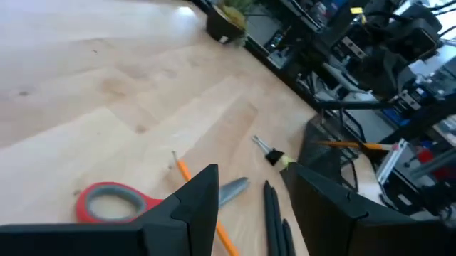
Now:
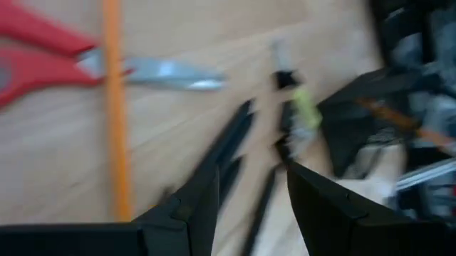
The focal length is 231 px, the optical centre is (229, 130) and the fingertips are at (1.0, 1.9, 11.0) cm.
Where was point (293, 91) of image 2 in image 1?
[280, 160]
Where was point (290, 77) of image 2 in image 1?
[274, 153]
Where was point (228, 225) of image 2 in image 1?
out of view
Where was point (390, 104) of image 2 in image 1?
[339, 138]
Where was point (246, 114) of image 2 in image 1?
[270, 191]
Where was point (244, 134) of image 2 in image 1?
[277, 203]
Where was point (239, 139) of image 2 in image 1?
[277, 208]
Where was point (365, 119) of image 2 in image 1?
[330, 151]
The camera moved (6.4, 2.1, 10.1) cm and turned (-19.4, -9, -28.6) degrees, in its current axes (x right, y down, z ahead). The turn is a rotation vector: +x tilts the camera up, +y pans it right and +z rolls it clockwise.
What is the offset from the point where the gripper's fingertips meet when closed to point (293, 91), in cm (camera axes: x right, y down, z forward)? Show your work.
Match in image 1: (280, 160)
Lens distortion: small
With the camera's turn undone = (280, 160) rotated by (19.4, 9, 28.6) degrees = (316, 115)
Disparity in y = 115 − 91 = 24 px
Pixels from centre = 115 − 130 = -15 px
Depth = (focal length × move down − pixels from centre × move ahead) / disparity = (231 × 2.1 − (-15) × 10.1) / 24 = (485.1 − (-151.5)) / 24 = 636.6 / 24 = 26.5 cm
Right of the camera = (x − centre x) × depth / focal length = (293 − 229) × 26.5 / 231 = 7.3 cm
Down from the camera = (y − centre y) × depth / focal length = (91 − 130) × 26.5 / 231 = -4.5 cm
Offset = (right, down, depth) − fingertips = (7.3, -4.5, 26.5) − (1.0, 1.9, 11.0) = (6.3, -6.4, 15.5) cm
If I closed now, would that point be between the fingertips? no
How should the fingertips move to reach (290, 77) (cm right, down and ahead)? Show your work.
Match in image 1: (274, 153)
Lens distortion: small
With the camera's turn undone = (274, 153) rotated by (19.4, 9, 28.6) degrees = (315, 106)
Disparity in y = 106 − 77 = 29 px
Pixels from centre = 106 − 130 = -24 px
Depth = (focal length × move down − pixels from centre × move ahead) / disparity = (231 × 2.1 − (-24) × 10.1) / 29 = (485.1 − (-242.4)) / 29 = 727.5 / 29 = 25.1 cm
Right of the camera = (x − centre x) × depth / focal length = (290 − 229) × 25.1 / 231 = 6.6 cm
Down from the camera = (y − centre y) × depth / focal length = (77 − 130) × 25.1 / 231 = -5.8 cm
Offset = (right, down, depth) − fingertips = (6.6, -5.8, 25.1) − (1.0, 1.9, 11.0) = (5.6, -7.7, 14.1) cm
If I closed now, would that point be between the fingertips? no
